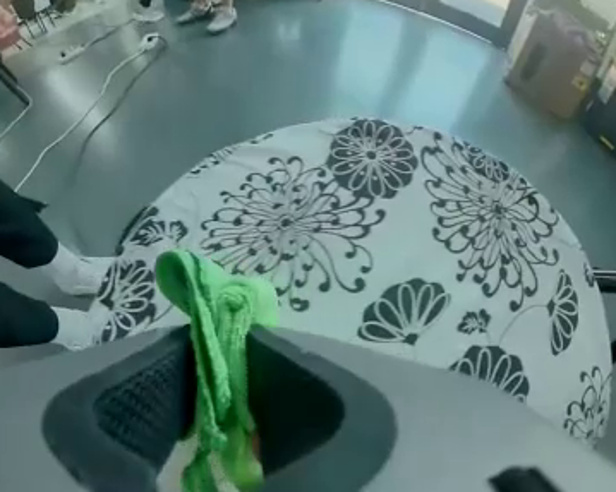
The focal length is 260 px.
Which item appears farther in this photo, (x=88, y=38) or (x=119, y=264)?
(x=88, y=38)

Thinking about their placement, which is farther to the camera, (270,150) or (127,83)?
(127,83)

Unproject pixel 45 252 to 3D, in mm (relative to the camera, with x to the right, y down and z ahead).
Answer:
(-475, 35, 322)

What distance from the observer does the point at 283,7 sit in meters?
1.45

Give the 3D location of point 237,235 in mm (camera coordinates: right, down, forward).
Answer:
(-47, -6, 172)

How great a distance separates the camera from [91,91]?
79.0 centimetres

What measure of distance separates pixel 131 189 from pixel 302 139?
658 mm

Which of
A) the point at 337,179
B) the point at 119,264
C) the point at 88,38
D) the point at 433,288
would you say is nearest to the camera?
the point at 119,264

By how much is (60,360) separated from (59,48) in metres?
2.51

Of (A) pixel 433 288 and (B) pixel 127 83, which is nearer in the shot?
(A) pixel 433 288

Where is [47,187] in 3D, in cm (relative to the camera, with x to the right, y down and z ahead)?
(-85.4, -16.7, 55.8)

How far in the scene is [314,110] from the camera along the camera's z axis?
0.91 m

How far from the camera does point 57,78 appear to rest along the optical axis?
0.82 meters

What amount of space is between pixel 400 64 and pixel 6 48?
445.5 centimetres

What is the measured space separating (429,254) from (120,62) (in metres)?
1.62

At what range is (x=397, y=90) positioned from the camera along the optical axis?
1073 mm

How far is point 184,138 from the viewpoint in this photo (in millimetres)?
746

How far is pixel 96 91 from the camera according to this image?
796 millimetres

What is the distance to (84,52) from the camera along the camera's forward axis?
3.175 ft

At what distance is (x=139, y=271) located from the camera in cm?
14.4

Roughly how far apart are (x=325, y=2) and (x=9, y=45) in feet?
13.04

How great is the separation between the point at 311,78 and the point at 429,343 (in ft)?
3.81

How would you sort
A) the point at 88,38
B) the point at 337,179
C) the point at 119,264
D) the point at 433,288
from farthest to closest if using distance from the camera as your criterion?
the point at 88,38, the point at 337,179, the point at 433,288, the point at 119,264
